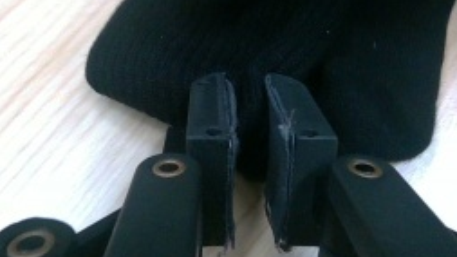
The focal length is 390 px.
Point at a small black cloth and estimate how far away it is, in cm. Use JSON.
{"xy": [347, 33], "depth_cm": 11.5}
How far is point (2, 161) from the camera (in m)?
0.121
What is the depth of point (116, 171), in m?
0.117
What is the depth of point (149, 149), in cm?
11.7
